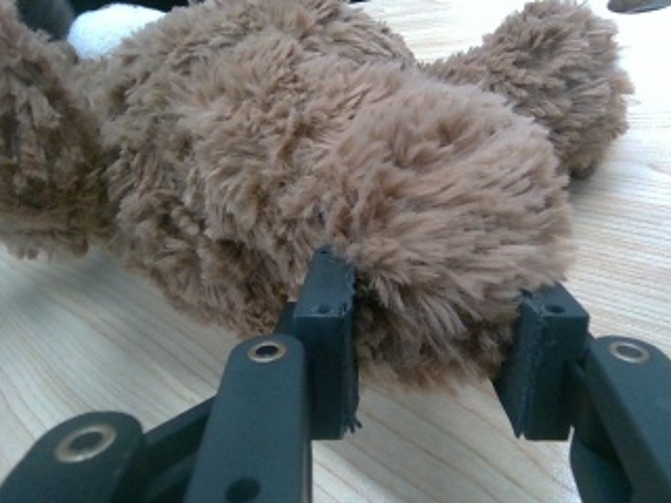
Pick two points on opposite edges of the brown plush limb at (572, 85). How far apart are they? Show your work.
Physical span ≈ 6.4 cm
Opposite edges: (498, 31), (625, 123)
Apparent span = √((625 - 498)² + (123 - 31)²) = 157 px
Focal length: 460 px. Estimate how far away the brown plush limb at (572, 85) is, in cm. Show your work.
Distance = focal length × physical span / apparent span = 460 × 6.4 / 157 = 18.8 cm
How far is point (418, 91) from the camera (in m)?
0.098
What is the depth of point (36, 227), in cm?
17.9
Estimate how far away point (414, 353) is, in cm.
8.6
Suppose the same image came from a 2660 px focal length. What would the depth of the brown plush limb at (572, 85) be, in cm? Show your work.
Distance = focal length × physical span / apparent span = 2660 × 6.4 / 157 = 108.4 cm
